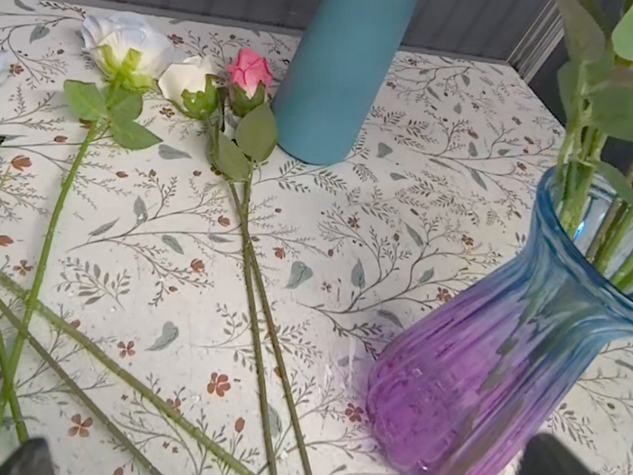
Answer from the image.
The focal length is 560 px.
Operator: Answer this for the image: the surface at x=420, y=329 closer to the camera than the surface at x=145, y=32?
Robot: yep
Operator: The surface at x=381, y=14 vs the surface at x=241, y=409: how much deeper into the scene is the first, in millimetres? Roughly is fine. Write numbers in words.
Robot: sixty-four millimetres
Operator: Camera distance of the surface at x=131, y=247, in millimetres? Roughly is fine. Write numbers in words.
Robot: four hundred forty-three millimetres
